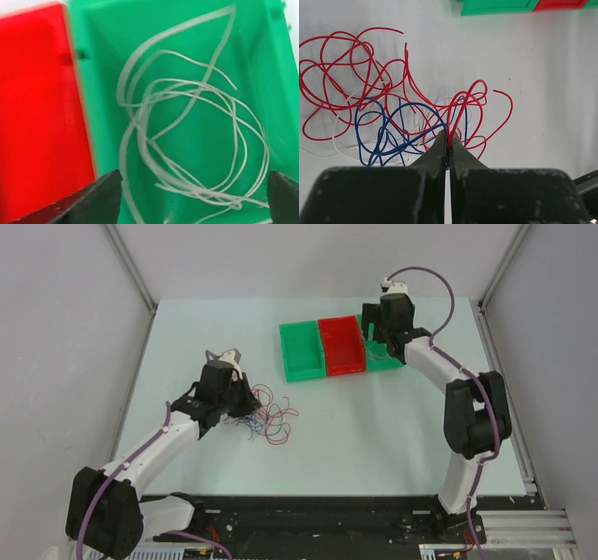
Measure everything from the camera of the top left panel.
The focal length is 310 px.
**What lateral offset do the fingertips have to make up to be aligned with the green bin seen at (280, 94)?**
Right by 2.1 inches

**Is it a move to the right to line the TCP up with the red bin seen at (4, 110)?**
No

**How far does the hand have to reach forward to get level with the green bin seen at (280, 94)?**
2.0 inches

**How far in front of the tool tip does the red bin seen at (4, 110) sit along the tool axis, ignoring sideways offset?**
3.7 inches

